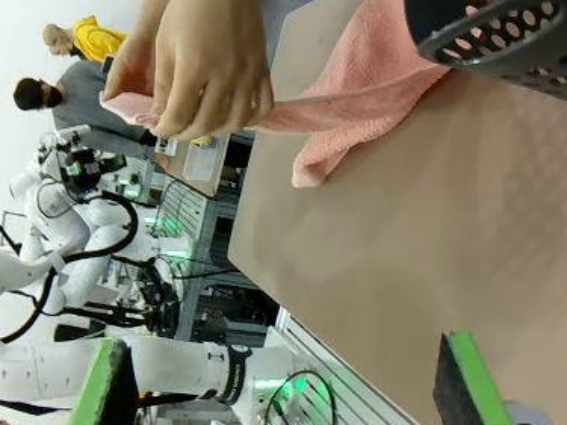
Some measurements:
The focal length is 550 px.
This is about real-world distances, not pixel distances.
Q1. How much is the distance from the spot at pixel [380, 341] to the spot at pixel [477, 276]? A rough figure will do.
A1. I get 18 cm.

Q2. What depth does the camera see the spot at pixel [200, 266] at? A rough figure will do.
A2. I'd say 213 cm.

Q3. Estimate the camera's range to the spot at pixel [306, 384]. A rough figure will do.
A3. That's 109 cm.

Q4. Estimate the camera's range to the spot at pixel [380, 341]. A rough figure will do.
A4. Roughly 67 cm.

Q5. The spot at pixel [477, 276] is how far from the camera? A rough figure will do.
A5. Estimated at 54 cm.

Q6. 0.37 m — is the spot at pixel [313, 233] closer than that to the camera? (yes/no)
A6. no

